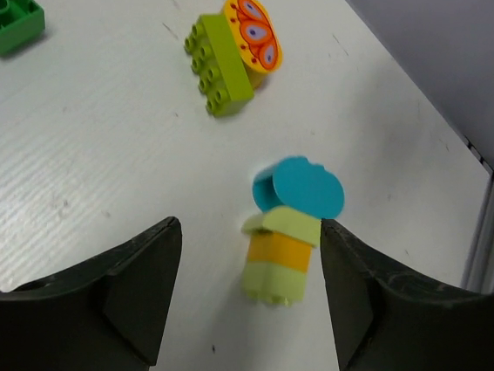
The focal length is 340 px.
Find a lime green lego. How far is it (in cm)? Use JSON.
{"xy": [217, 64], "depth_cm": 23.1}
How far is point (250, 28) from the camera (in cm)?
24.8
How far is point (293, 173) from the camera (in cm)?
24.2
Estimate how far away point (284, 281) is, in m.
0.22
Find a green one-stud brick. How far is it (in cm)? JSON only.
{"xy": [17, 22], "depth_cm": 18.2}
